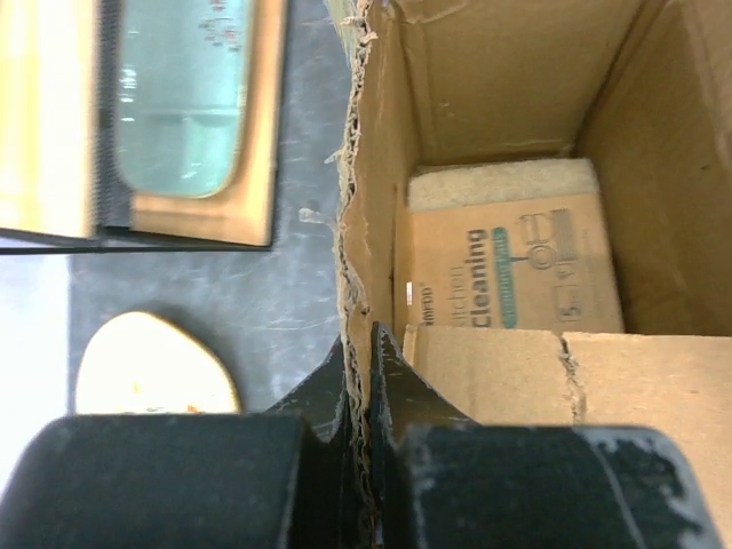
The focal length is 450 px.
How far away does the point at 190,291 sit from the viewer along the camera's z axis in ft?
1.39

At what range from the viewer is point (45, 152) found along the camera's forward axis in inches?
9.37

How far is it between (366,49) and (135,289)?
0.41m

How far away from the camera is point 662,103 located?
17.8cm

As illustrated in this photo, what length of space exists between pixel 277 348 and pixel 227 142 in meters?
0.18

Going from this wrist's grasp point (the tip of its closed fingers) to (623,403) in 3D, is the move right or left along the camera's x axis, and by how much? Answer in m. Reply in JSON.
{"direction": "right", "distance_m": 0.076}

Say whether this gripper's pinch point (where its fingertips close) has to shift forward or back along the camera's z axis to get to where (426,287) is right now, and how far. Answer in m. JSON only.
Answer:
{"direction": "forward", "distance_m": 0.081}

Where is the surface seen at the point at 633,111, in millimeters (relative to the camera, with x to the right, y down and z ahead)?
(116, -74, 198)

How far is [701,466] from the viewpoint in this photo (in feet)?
0.40

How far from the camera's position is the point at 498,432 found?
3.3 cm

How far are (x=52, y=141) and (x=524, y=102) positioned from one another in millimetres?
249

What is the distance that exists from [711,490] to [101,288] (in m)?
0.52

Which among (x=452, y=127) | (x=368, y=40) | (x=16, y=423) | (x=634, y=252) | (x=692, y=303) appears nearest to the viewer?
(x=368, y=40)

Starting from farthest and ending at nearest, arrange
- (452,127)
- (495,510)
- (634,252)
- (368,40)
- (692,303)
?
(452,127) → (634,252) → (692,303) → (368,40) → (495,510)

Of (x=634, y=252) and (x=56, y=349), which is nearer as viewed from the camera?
(x=634, y=252)

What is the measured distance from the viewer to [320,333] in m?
0.37

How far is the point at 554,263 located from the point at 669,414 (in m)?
0.10

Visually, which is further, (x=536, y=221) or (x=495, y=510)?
(x=536, y=221)

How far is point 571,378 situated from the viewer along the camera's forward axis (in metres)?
0.14

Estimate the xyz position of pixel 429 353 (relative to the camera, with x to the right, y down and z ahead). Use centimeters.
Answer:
(1.9, 2.6, 15.0)

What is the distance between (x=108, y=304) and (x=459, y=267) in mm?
402

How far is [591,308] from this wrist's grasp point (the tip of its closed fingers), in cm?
12.1

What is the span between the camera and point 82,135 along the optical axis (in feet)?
0.75

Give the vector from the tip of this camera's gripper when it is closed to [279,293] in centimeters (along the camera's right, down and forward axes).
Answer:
(-7.8, -0.4, 23.6)

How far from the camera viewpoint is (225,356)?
412 millimetres

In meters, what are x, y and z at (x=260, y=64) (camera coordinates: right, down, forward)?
(-0.090, -0.170, 0.358)

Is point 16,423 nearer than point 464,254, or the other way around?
point 464,254
